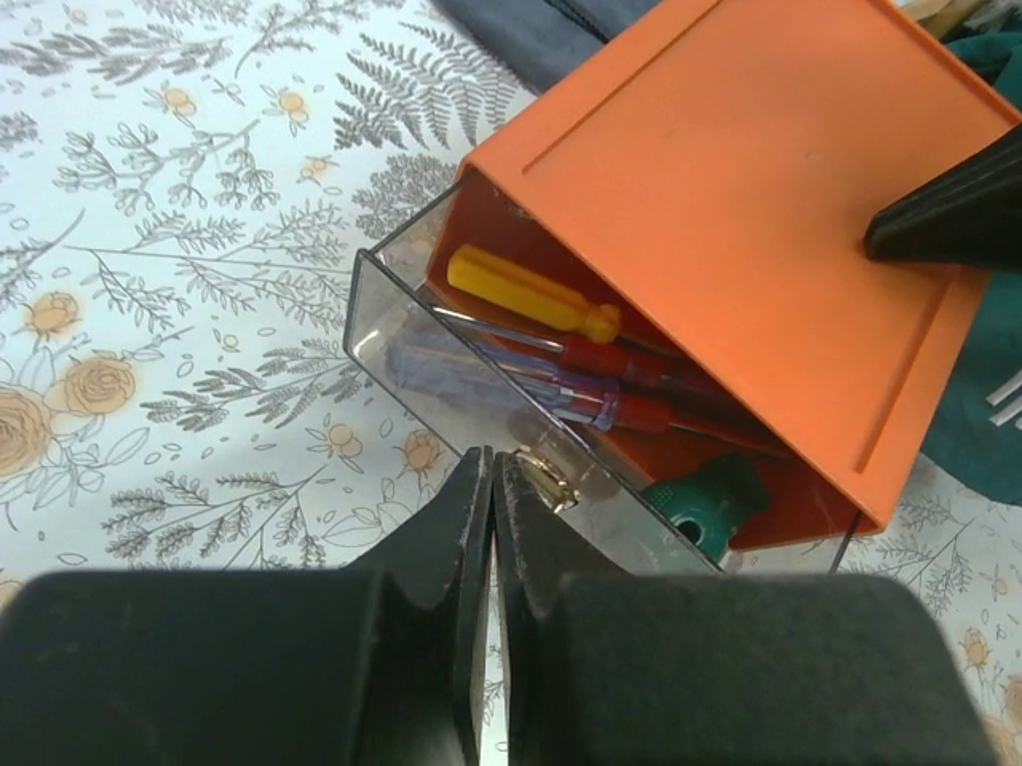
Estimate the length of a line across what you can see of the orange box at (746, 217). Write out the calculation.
Real size ≈ 15.8 cm
Edge pixels: (575, 72), (943, 385)
Size in the image = √((943 − 575)² + (385 − 72)²) = 483 px
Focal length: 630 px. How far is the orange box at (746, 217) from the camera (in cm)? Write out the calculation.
Distance from the camera = focal length × real size ÷ size in the image = 630 × 15.8 ÷ 483 = 20.6 cm
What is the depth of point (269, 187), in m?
0.32
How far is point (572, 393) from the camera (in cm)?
22.1
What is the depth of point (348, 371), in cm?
30.1
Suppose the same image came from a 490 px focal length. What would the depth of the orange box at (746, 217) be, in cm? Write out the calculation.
Distance from the camera = focal length × real size ÷ size in the image = 490 × 15.8 ÷ 483 = 16.0 cm
